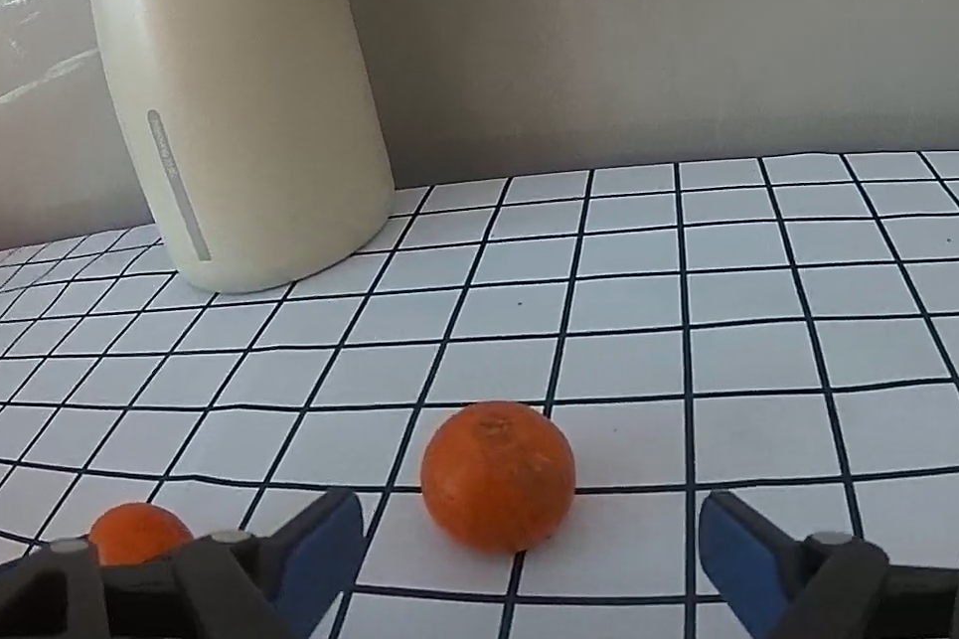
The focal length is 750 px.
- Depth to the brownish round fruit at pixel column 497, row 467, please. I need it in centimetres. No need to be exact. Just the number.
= 18
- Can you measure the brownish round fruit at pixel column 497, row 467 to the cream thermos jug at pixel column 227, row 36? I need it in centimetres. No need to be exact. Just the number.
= 23
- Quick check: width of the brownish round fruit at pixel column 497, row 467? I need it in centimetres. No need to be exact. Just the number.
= 4
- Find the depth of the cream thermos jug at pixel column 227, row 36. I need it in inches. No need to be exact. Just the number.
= 11
